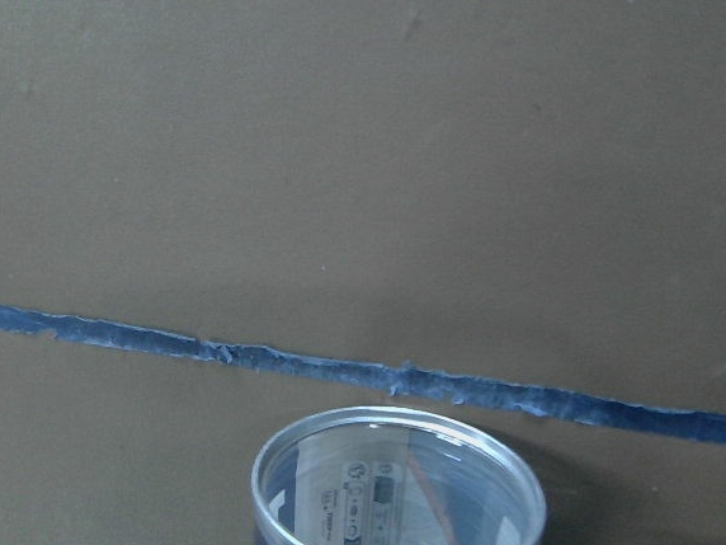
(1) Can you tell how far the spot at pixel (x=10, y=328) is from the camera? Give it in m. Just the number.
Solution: 0.211
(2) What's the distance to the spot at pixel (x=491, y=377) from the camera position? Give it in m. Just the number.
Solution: 0.184
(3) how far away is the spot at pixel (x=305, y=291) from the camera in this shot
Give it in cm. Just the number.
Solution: 18.8
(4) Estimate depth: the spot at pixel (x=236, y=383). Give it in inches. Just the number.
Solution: 7.9
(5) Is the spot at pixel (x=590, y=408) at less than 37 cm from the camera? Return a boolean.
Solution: True
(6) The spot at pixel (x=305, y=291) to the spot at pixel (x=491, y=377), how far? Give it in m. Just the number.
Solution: 0.064
